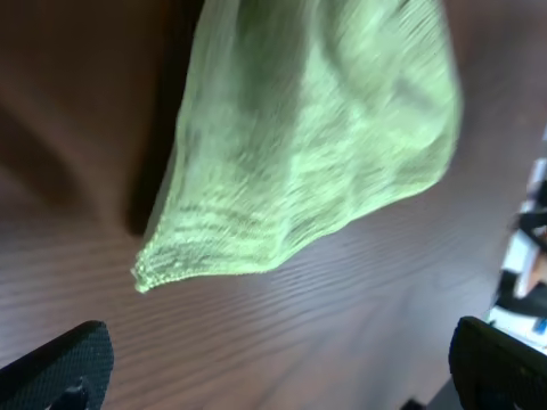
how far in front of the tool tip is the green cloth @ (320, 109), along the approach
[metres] 0.109
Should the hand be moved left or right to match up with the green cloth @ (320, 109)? right
